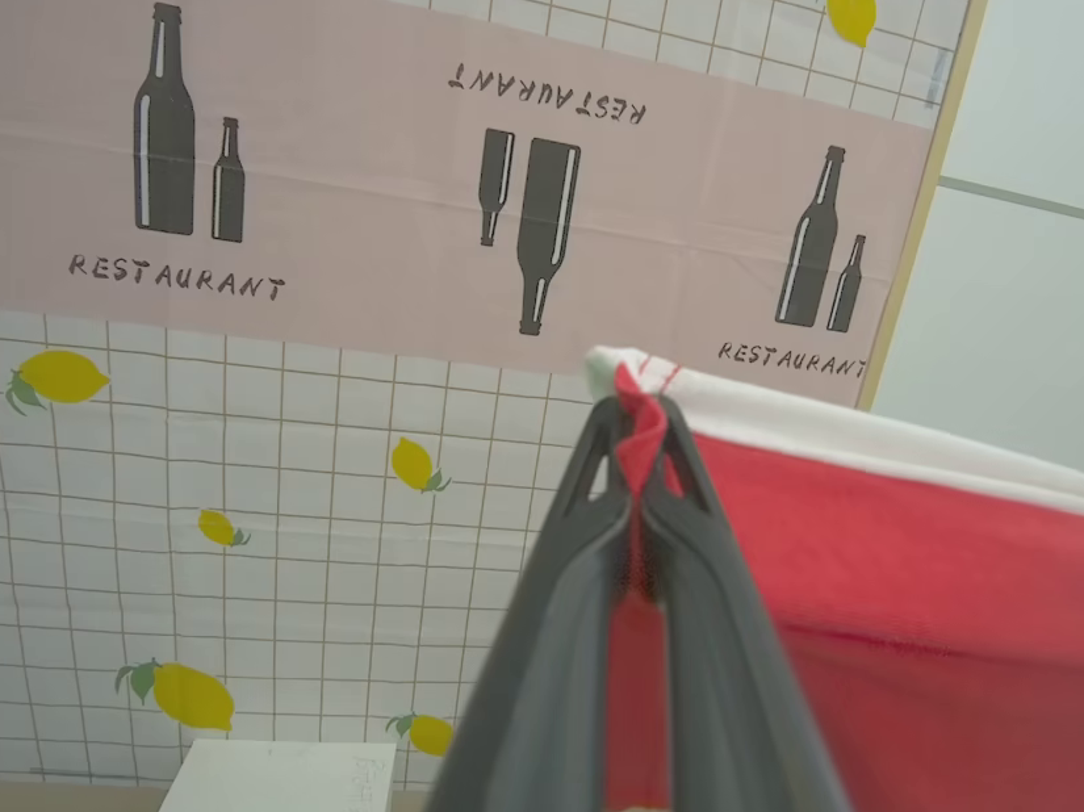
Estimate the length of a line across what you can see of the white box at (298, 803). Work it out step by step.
Actual span ≈ 22.4 cm
Edge pixels: (163, 803), (390, 803)
Span in pixels = 390 - 163 = 227 px
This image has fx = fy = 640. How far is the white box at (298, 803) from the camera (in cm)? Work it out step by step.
Depth = focal length · actual span / span in pixels = 640 · 22.4 / 227 = 63.2 cm
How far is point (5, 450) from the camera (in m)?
0.561
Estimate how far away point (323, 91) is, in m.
0.527
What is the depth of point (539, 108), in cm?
56.4
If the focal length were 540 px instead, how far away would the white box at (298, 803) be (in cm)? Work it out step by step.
Depth = focal length · actual span / span in pixels = 540 · 22.4 / 227 = 53.3 cm
